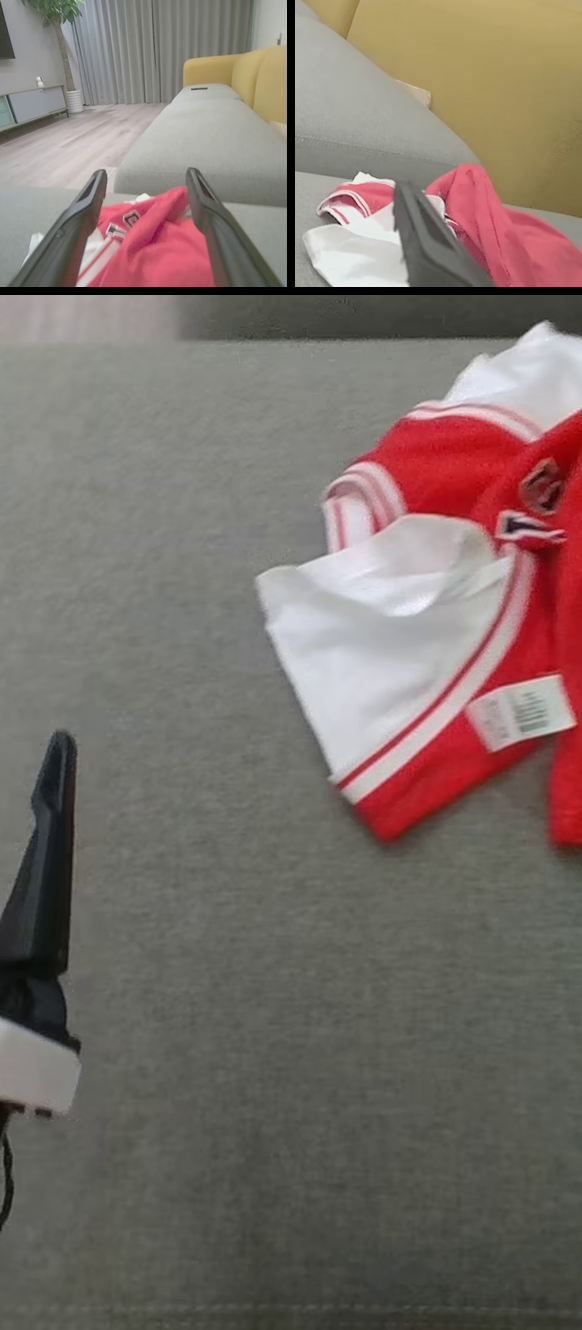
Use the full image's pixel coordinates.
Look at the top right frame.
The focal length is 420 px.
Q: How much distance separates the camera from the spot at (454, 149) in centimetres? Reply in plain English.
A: The image puts the spot at (454, 149) at a depth of 83.0cm.
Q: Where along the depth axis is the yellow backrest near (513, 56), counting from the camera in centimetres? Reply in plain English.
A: The yellow backrest near (513, 56) sits 94.4cm from the camera.
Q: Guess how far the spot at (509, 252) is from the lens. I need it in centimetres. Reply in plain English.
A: Relative to the camera, the spot at (509, 252) sits at a depth of 34.4cm.
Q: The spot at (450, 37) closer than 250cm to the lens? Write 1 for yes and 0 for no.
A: 1
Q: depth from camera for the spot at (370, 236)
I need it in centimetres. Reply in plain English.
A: The spot at (370, 236) sits 29.4cm from the camera.
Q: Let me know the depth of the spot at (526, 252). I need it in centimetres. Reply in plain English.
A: The scene depth at the spot at (526, 252) is 34.7cm.
